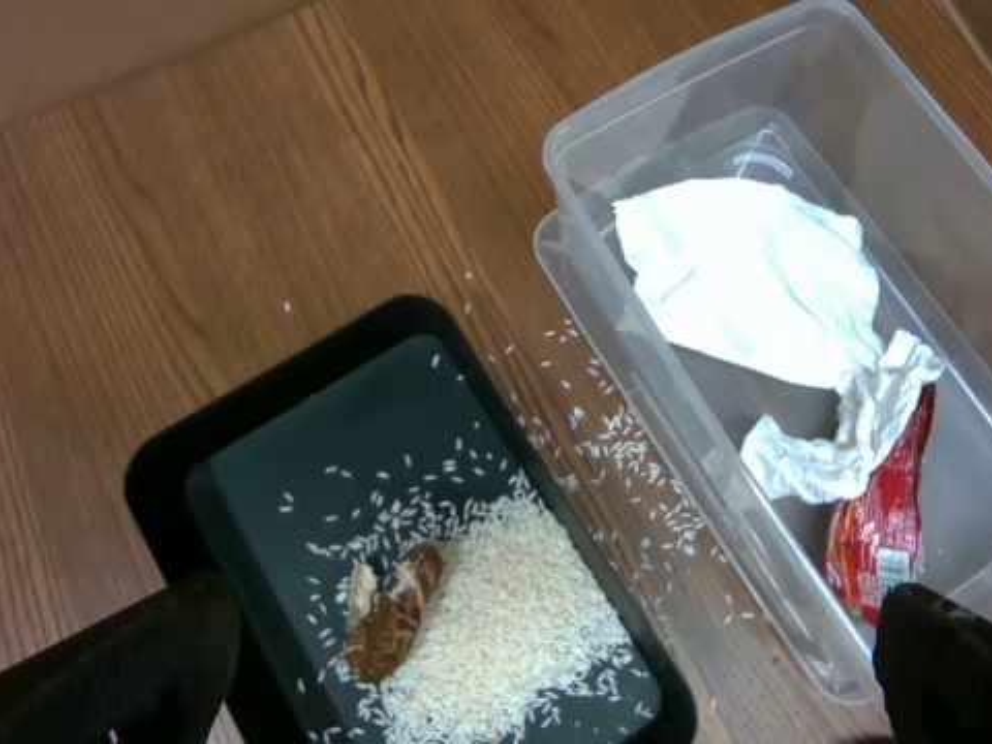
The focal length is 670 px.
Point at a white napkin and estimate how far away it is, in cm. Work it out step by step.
Position in the image: (757, 282)
Edge pixels: (699, 180), (877, 464)
Apparent size = √((877 - 699)² + (464 - 180)²) = 335 px
True size ≈ 19.3 cm
Distance from the camera = focal length · true size / apparent size = 670 · 19.3 / 335 = 38.6 cm
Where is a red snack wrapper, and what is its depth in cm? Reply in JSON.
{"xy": [873, 556], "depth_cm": 34.4}
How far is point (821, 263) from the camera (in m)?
0.393
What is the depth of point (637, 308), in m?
0.309
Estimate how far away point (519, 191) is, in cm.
42.8
